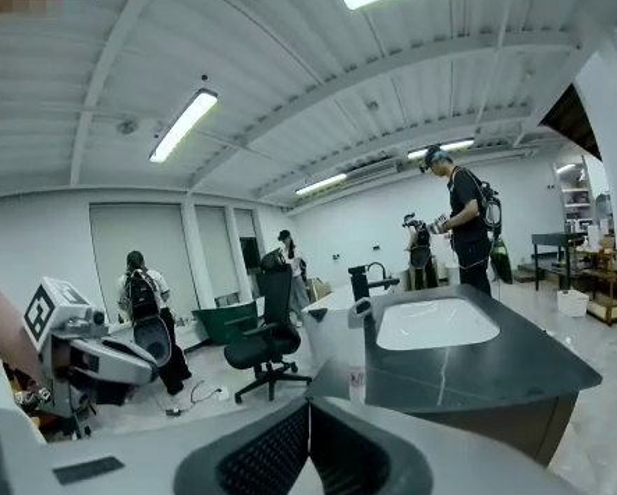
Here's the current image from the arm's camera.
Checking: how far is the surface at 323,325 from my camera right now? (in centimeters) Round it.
Around 170 centimeters

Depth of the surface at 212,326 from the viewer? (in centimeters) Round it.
Around 298 centimeters

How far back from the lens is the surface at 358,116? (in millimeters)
Around 2866 millimeters

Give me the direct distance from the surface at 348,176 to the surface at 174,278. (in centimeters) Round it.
Around 389 centimeters

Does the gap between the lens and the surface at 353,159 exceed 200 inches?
No

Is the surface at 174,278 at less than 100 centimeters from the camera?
No

